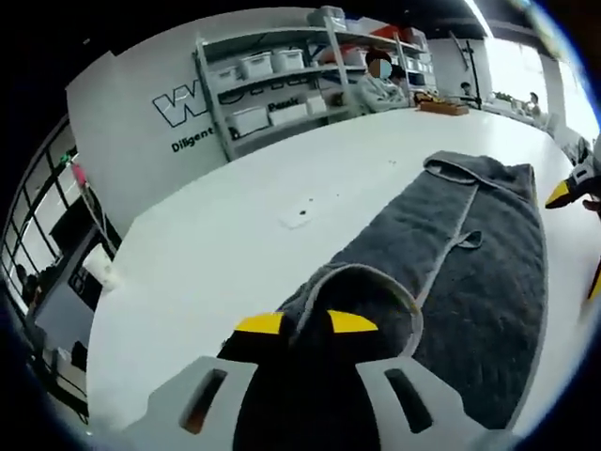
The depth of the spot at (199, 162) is 206.3 centimeters.
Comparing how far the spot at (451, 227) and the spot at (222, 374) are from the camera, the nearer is the spot at (222, 374).
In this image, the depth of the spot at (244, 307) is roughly 17.8 centimeters.
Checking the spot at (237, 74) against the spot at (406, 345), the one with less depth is the spot at (406, 345).
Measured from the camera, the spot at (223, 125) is 156.8 centimeters away.
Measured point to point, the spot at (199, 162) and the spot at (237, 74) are 110.3 centimeters apart.
